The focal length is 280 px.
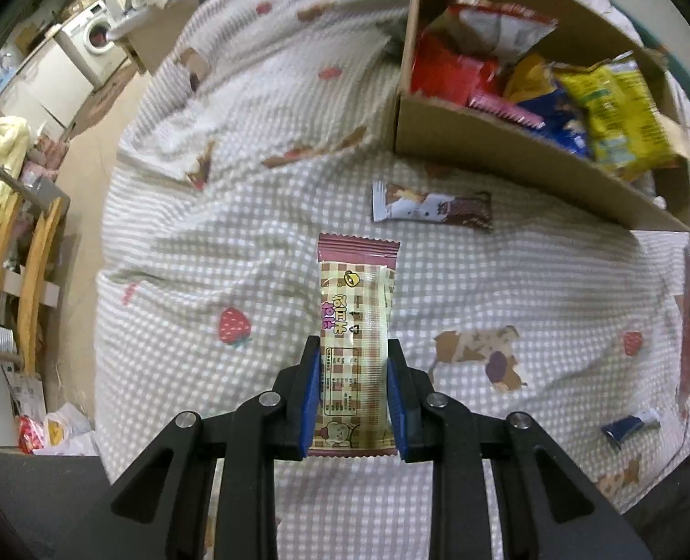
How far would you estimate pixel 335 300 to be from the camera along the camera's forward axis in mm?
114

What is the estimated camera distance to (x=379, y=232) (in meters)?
0.18

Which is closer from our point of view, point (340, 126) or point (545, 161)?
point (545, 161)

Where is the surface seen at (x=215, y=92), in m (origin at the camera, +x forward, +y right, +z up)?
(0.242, -0.149, 0.213)

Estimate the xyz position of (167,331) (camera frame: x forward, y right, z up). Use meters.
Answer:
(0.164, -0.123, -0.036)

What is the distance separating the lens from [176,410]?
150 mm

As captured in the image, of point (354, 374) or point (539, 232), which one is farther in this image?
point (539, 232)

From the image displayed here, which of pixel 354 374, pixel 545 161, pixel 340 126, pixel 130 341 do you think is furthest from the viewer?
pixel 340 126

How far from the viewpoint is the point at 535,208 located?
0.18 m

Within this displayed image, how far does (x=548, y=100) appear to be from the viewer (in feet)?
0.42

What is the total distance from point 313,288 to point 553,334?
171 millimetres

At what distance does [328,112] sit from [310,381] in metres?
0.22

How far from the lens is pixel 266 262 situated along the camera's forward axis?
175 millimetres

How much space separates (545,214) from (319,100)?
21.8 centimetres

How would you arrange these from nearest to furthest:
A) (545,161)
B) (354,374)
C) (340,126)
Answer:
(354,374), (545,161), (340,126)

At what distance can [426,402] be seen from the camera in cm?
7.5

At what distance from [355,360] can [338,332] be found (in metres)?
0.01

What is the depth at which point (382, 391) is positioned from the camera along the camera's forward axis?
10.5 cm

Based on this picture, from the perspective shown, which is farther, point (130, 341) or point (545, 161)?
point (130, 341)

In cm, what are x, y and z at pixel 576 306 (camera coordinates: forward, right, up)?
(15.9, 17.6, -2.1)

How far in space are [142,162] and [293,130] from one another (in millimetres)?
167

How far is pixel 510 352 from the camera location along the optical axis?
157 mm

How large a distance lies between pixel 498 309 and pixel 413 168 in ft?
0.38
